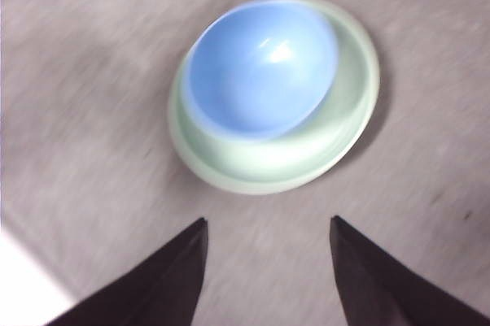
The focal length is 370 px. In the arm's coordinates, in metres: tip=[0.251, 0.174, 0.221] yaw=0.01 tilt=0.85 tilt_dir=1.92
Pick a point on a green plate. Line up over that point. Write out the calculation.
Green plate: at (282, 163)
Going straight down, the gripper lands at: (351, 273)
Offset right in the picture ≈ -0.051 m
Offset up in the picture ≈ 0.094 m
Picture right, in the arm's axes = (cos(yaw), sin(yaw)) = (cos(0.01), sin(0.01)) = (1.000, 0.010)
Picture up, in the arm's axes = (-sin(yaw), cos(yaw)) = (-0.010, 1.000)
Move = offset right × picture right + offset up × picture up = -0.051 × (1.000, 0.010) + 0.094 × (-0.010, 1.000) = (-0.052, 0.093) m
Goal = tip + move = (0.251, 0.174) + (-0.052, 0.093) = (0.199, 0.267) m
Length of the move = √((-0.052)² + 0.093²) = 0.107 m
Lined up before moving (within 0.02 m)? 0.107 ≥ 0.02, so no
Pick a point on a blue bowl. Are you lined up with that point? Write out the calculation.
Blue bowl: at (261, 67)
Going straight down, the gripper lands at: (351, 273)
Offset right in the picture ≈ -0.069 m
Offset up in the picture ≈ 0.194 m
Picture right, in the arm's axes = (cos(yaw), sin(yaw)) = (cos(0.01), sin(0.01)) = (1.000, 0.010)
Picture up, in the arm's axes = (-sin(yaw), cos(yaw)) = (-0.010, 1.000)
Move = offset right × picture right + offset up × picture up = -0.069 × (1.000, 0.010) + 0.194 × (-0.010, 1.000) = (-0.071, 0.193) m
Goal = tip + move = (0.251, 0.174) + (-0.071, 0.193) = (0.180, 0.367) m
Length of the move = √((-0.071)² + 0.193²) = 0.206 m
Lined up (within 0.02 m)? 0.206 ≥ 0.02, so no
